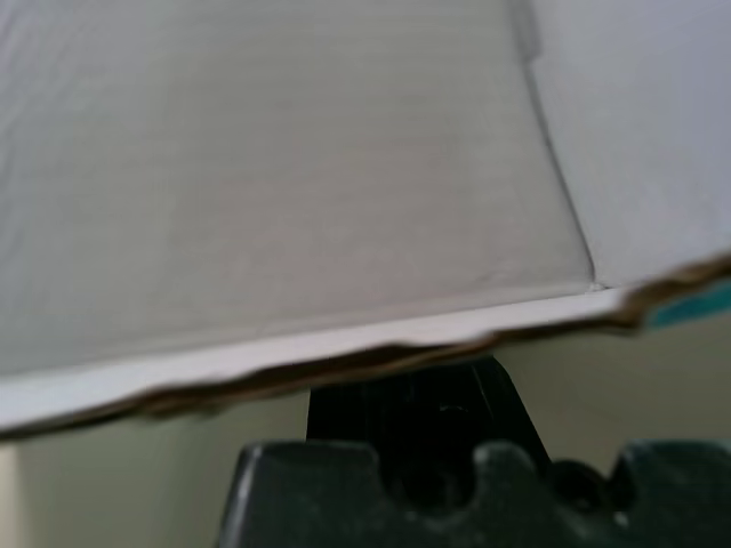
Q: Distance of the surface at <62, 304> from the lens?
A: Relative to the camera, the surface at <62, 304> sits at a depth of 10.1 cm.
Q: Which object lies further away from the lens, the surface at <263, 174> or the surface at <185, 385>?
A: Between the surface at <263, 174> and the surface at <185, 385>, the greater distance from the camera belongs to the surface at <263, 174>.
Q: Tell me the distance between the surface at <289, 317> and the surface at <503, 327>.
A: distance from the surface at <289, 317> to the surface at <503, 327> is roughly 4.8 cm
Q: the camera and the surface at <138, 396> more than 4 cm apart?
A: Yes.
